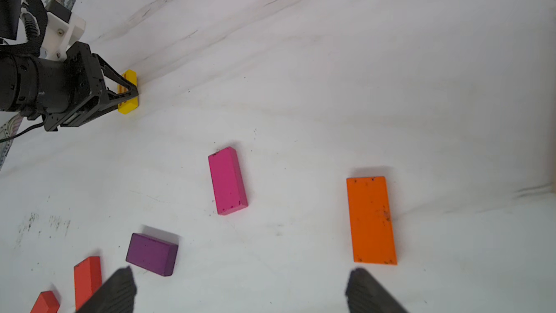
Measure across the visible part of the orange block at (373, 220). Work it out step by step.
True size ~ 3.0 cm
Opposite edges: (350, 223), (391, 219)
Size in the image = sqrt((391 - 350)**2 + (223 - 219)**2) = 41 px
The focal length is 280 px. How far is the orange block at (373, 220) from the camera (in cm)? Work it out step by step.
Depth = focal length * true size / size in the image = 280 * 3.0 / 41 = 20.5 cm
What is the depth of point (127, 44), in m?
0.47
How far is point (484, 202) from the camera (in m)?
0.20
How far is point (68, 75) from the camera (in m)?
0.30
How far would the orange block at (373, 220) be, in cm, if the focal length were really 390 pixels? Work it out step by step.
Depth = focal length * true size / size in the image = 390 * 3.0 / 41 = 28.5 cm
